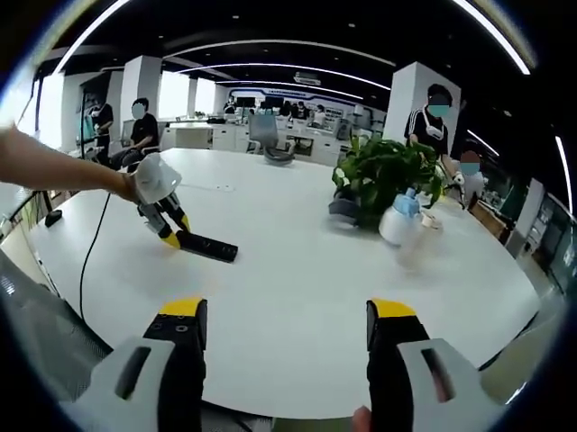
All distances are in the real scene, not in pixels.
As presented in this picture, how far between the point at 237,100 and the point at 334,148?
399.6 centimetres

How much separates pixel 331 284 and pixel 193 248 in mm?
307

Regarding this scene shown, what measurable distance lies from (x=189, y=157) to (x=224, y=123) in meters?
2.560

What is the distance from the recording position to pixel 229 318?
26.9 centimetres

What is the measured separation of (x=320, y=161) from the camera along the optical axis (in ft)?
9.460

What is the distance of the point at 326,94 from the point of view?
4.951 metres

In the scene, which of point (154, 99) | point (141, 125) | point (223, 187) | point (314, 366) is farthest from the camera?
point (154, 99)

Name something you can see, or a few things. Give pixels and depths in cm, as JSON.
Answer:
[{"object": "potted green plant", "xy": [386, 180], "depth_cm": 50.6}, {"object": "round white table", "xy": [297, 270], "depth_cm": 39.6}, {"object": "white-and-blue spray bottle", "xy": [400, 219], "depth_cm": 45.0}]

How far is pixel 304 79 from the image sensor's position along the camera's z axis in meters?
4.593

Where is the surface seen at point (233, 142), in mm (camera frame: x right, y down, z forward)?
(-903, -1234, 2935)

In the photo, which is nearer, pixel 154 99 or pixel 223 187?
pixel 223 187

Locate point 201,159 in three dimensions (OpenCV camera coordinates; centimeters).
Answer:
(-51.5, -34.0, 103.1)

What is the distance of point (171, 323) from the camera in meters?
0.072

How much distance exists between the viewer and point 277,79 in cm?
501.0

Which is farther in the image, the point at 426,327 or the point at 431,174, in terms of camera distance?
the point at 431,174

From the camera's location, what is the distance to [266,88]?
203.78 inches

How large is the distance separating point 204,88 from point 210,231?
21.714 ft

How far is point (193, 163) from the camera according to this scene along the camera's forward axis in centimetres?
95.5
